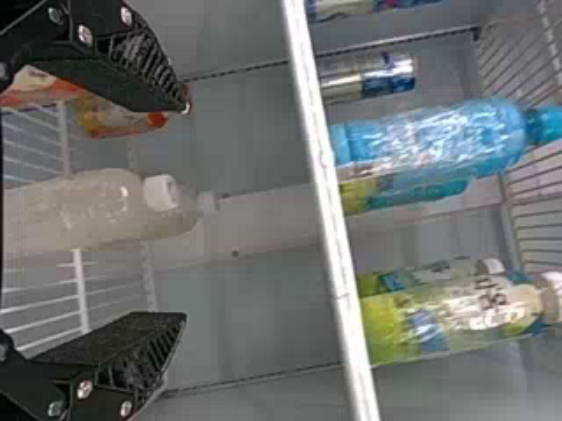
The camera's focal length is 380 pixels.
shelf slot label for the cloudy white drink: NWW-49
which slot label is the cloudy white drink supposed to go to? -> slot NWW-49
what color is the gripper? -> the gripper is black.
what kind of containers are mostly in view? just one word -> bottles
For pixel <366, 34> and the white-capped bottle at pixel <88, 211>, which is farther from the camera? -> pixel <366, 34>
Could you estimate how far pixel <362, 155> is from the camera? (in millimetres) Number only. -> 292
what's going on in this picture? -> a black robot gripper is reaching toward a drink lying among wire racks, with more drinks on the other side of a pale bar.
